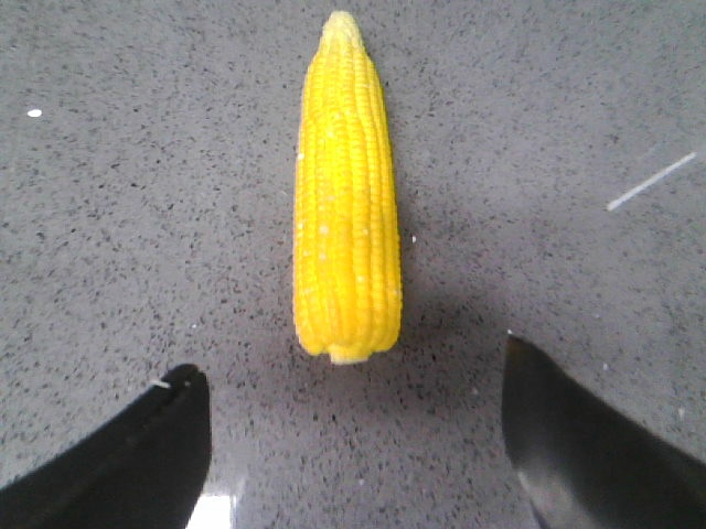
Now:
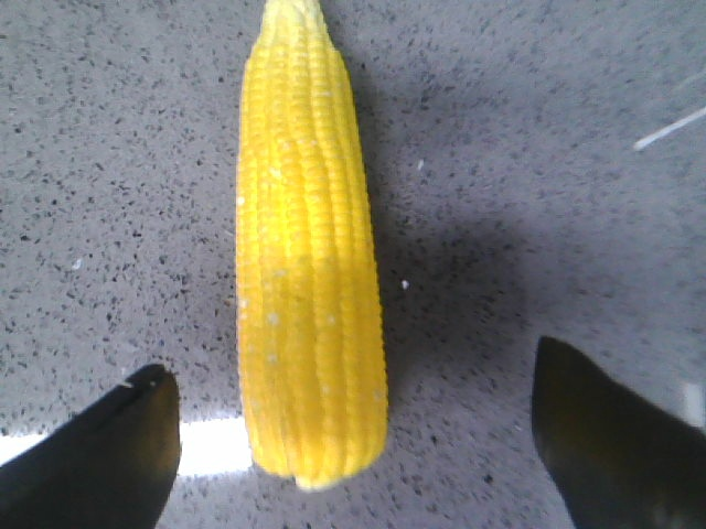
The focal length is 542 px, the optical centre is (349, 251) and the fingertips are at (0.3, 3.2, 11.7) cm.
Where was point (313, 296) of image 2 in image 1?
[353, 215]
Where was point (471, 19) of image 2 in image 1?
[467, 57]
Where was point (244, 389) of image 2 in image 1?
[297, 286]
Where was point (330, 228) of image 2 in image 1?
[366, 172]
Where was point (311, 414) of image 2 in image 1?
[349, 295]
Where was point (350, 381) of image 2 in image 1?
[376, 276]
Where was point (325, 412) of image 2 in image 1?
[359, 295]
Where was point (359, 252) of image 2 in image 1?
[385, 192]
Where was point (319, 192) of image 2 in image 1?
[360, 146]
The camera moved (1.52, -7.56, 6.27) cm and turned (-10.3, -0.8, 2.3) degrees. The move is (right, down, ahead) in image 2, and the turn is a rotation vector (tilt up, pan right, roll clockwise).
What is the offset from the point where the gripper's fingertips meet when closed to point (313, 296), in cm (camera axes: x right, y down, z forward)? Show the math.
Match in image 1: (353, 215)
Lens distortion: small
With the camera's turn undone = (353, 215) rotated by (10.3, 0.8, -2.3) degrees = (357, 115)
Shift in y = 115 − 296 = -181 px
Pixels from centre = 115 − 251 = -136 px
Depth = (focal length × move down − pixels from centre × move ahead) / shift = (542 × (-7.56) − (-136) × 6.27) / (-181) = (-4097.52 − (-852.72)) / (-181) = -3244.8 / (-181) = 17.9 cm
Right of the camera = (x − centre x) × depth / focal length = (313 − 349) × 17.9 / 542 = -1.2 cm
Down from the camera = (y − centre y) × depth / focal length = (296 − 251) × 17.9 / 542 = 1.5 cm
Offset = (right, down, depth) − fingertips = (-1.2, 1.5, 17.9) − (0.3, 3.2, 11.7) = (-1.5, -1.7, 6.2) cm
Would closing now pinch that exact spot? no
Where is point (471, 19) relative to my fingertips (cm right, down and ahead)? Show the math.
Match in image 1: (467, 57)
Lens distortion: small
With the camera's turn undone = (467, 57) rotated by (10.3, 0.8, -2.3) degrees = (475, -68)
Shift in y = -68 − 19 = -87 px
Pixels from centre = -68 − 251 = -319 px
Depth = (focal length × move down − pixels from centre × move ahead) / shift = (542 × (-7.56) − (-319) × 6.27) / (-87) = (-4097.52 − (-2000.13)) / (-87) = -2097.39 / (-87) = 24.1 cm
Right of the camera = (x − centre x) × depth / focal length = (471 − 349) × 24.1 / 542 = 5.4 cm
Down from the camera = (y − centre y) × depth / focal length = (19 − 251) × 24.1 / 542 = -10.3 cm
Offset = (right, down, depth) − fingertips = (5.4, -10.3, 24.1) − (0.3, 3.2, 11.7) = (5.1, -13.5, 12.4) cm
Would closing now pinch that exact spot? no
